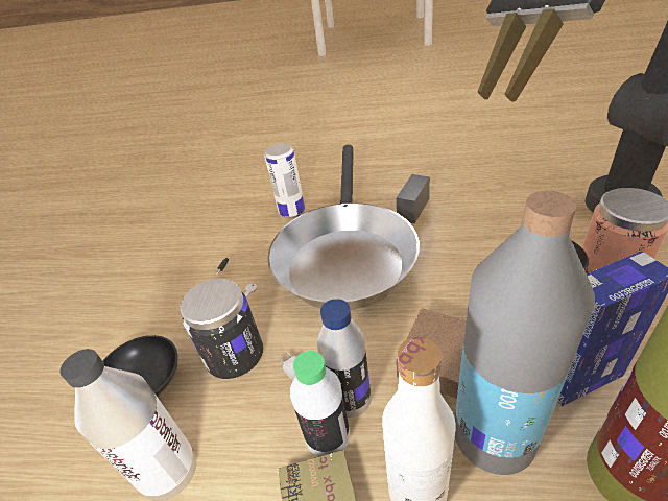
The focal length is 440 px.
Q: How far is the bottle at column 521, row 337 to the block at column 413, row 197?
A: The distance is about 0.476 m.
Q: What's the distance to the bottle at column 521, row 337 from the camera position?
A: It's about 0.314 m away.
Q: distance from camera to the block at column 413, row 197?
A: I'd estimate 0.764 m.
Q: Give me the range from the camera to the box at column 616, row 321.
A: The depth is 0.422 m.
Q: Not the pixel distance, the real one: how far is point column 284, row 379 from the pan at column 343, row 249?
A: About 0.259 m, straight-line.
Q: Along the viewing direction, how far away is point column 495, row 433?
A: Maybe 0.407 m.
Q: depth of the pan at column 343, row 249
A: Estimated at 0.751 m.
Q: am i right that point column 284, row 379 is further from camera than point column 410, row 191
(Y/N)
A: N.
